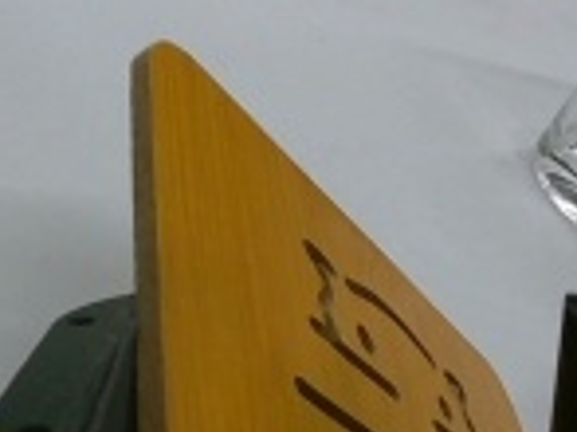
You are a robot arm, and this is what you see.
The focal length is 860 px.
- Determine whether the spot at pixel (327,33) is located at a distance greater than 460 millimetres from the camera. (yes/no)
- No.
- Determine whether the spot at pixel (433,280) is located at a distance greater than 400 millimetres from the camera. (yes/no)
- No.
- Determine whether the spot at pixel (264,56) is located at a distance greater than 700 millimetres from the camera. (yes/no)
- No.
